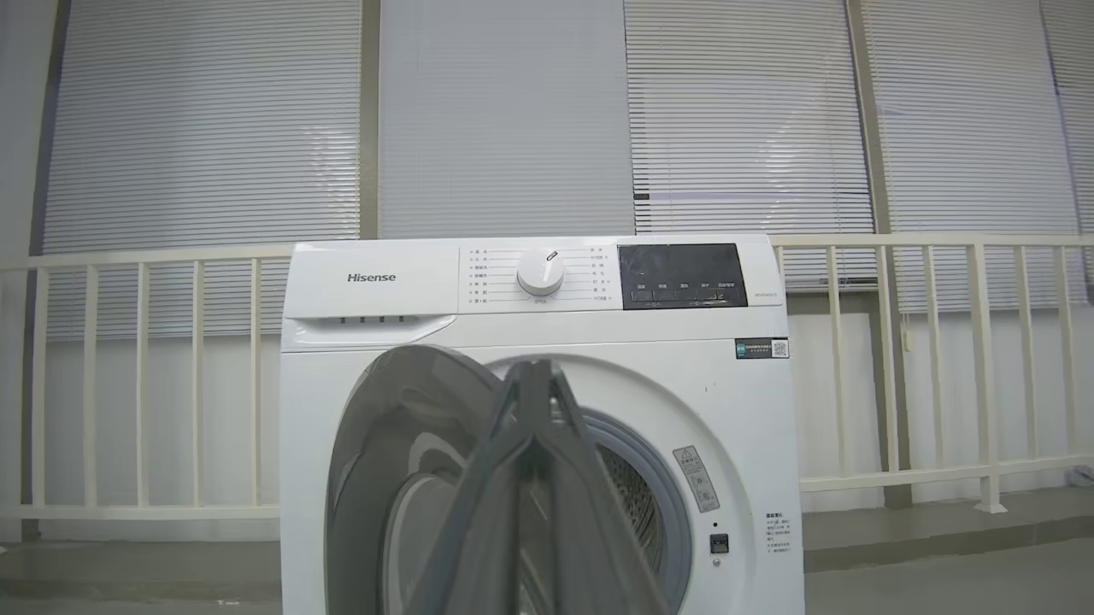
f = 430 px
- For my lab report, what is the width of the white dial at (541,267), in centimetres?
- Around 5.5 centimetres, I'd say.
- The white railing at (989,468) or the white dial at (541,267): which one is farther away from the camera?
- Farther: the white railing
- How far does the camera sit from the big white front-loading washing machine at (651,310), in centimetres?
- Close to 51.6 centimetres.
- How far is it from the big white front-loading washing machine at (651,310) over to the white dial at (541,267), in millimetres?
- I get 143 millimetres.
